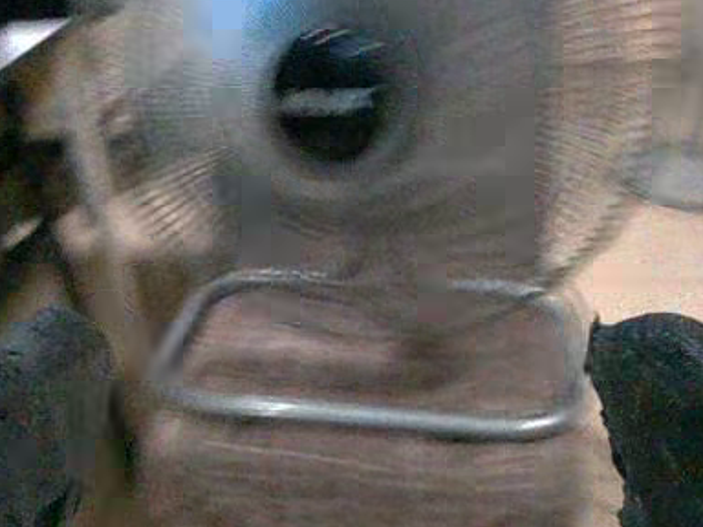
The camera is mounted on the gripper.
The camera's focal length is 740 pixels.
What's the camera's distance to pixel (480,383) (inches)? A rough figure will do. approximately 26 inches
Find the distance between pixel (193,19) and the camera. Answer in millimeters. approximately 528 millimeters
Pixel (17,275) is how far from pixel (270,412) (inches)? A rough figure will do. approximately 15 inches
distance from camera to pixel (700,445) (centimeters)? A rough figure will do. approximately 8 centimeters
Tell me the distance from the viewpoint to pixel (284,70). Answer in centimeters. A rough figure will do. approximately 51 centimeters
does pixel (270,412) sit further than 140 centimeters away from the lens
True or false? false
